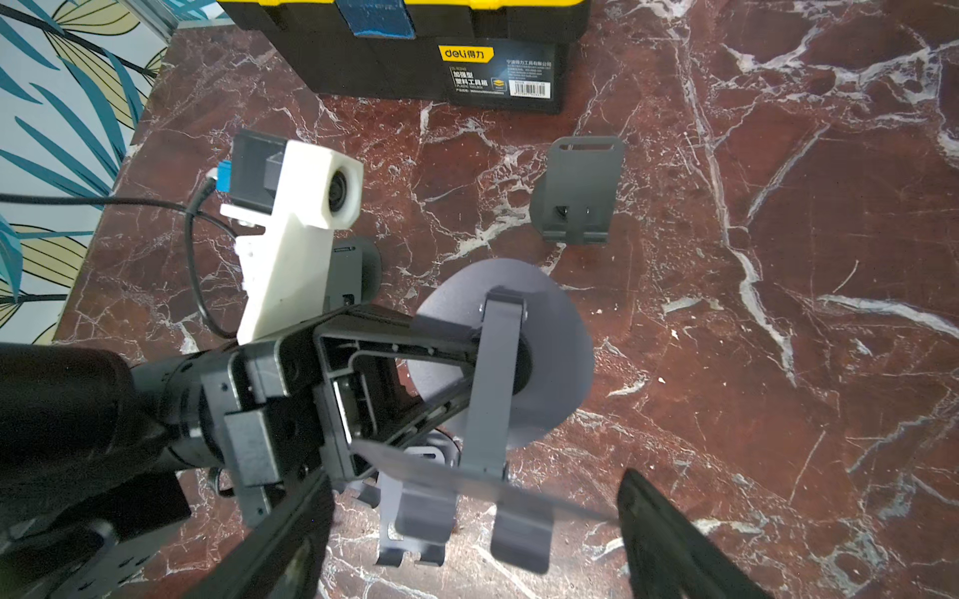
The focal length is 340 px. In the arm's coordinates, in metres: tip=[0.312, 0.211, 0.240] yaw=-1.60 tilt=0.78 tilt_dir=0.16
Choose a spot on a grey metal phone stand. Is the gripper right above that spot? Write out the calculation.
Grey metal phone stand: pixel (574, 192)
Spot straight below the gripper: (485, 472)
Error right in the picture ≈ 0.057 m
Error up in the picture ≈ 0.186 m
Picture right, in the arm's axes = (cos(yaw), sin(yaw)) = (cos(-1.60), sin(-1.60)) = (-0.029, -1.000)
Picture up, in the arm's axes = (-sin(yaw), cos(yaw)) = (1.000, -0.029)
Move = error right · picture right + error up · picture up = 0.057 · (-0.029, -1.000) + 0.186 · (1.000, -0.029) = (0.184, -0.062) m
Goal = tip + move = (0.312, 0.211) + (0.184, -0.062) = (0.496, 0.149) m
Length of the move = √(0.184² + (-0.062)²) = 0.194 m
Lined up (within 0.02 m)? 0.194 ≥ 0.02, so no
